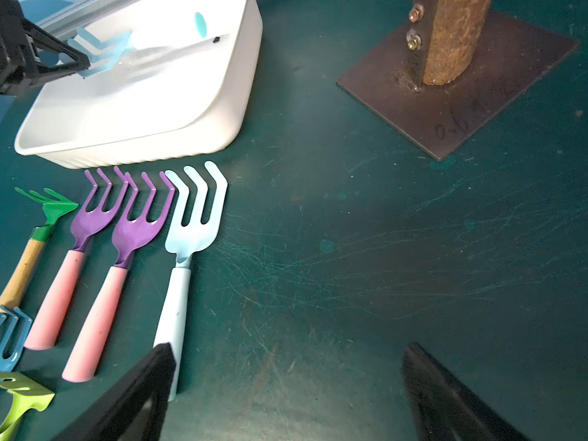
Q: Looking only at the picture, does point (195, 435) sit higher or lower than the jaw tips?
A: lower
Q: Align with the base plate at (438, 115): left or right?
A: right
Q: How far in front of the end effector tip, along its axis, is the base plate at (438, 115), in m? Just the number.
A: 0.191
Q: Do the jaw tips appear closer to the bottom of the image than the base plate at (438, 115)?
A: yes
